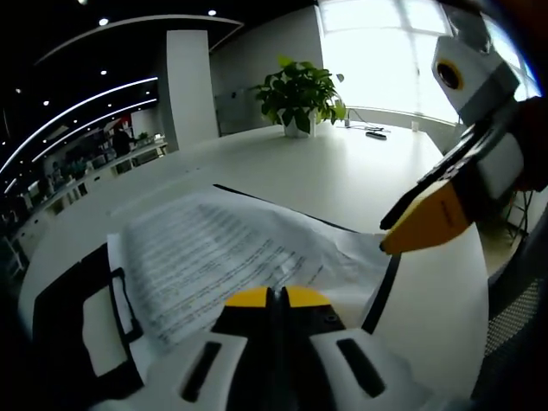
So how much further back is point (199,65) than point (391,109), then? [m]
0.46 metres
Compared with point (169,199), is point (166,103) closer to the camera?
No
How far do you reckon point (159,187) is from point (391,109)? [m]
2.27 metres
